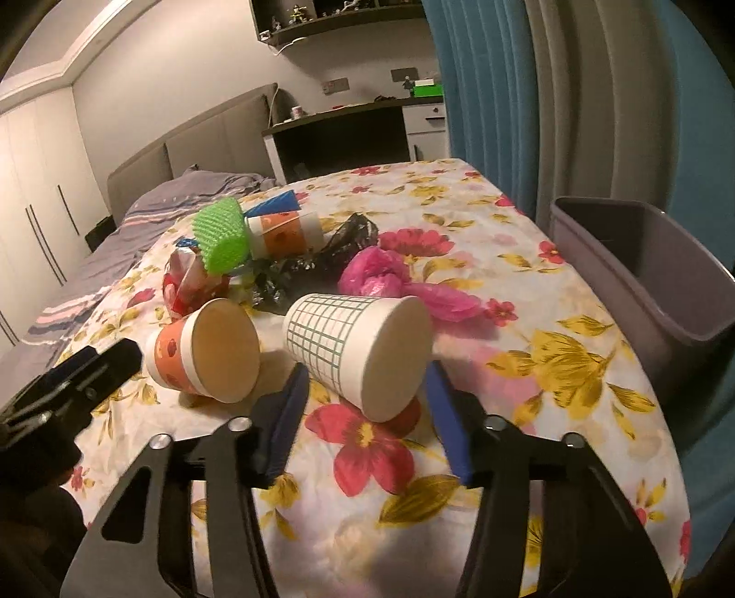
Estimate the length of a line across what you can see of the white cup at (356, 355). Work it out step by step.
True size: about 5.7 cm
Edges: (356, 405), (358, 296)
Size in the image = sqrt((358 - 356)^2 + (405 - 296)^2) = 109 px
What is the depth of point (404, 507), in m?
0.115
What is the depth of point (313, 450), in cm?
15.0
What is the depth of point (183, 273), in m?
0.255
